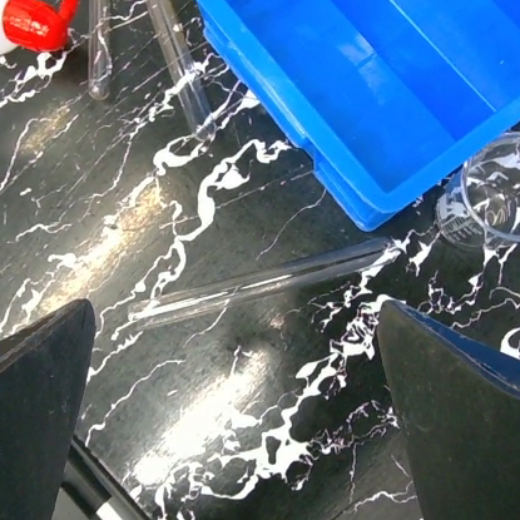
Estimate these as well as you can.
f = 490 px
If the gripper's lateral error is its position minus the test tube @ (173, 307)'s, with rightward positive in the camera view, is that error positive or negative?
positive
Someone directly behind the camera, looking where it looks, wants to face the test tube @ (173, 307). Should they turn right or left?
left
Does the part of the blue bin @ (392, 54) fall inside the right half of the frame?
yes
